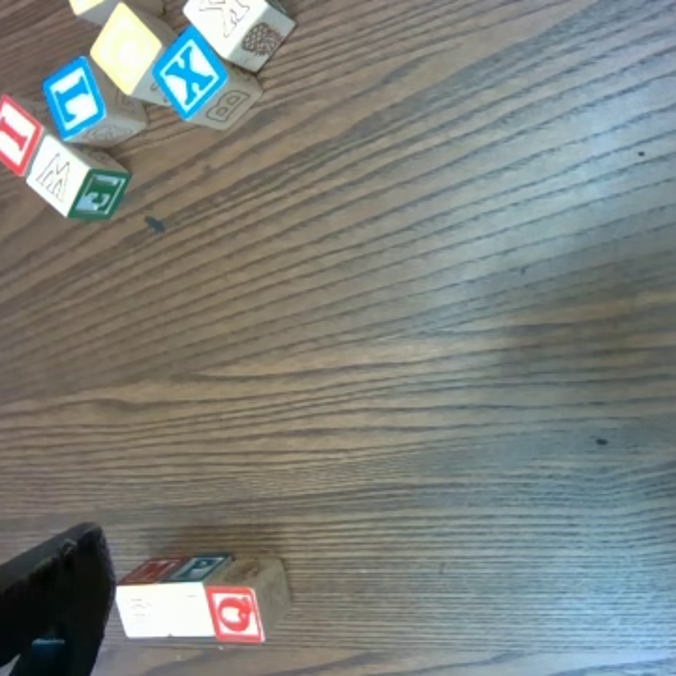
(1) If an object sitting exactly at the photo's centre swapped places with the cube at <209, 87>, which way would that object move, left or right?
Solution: Left
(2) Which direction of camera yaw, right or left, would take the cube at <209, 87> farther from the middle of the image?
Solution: Right
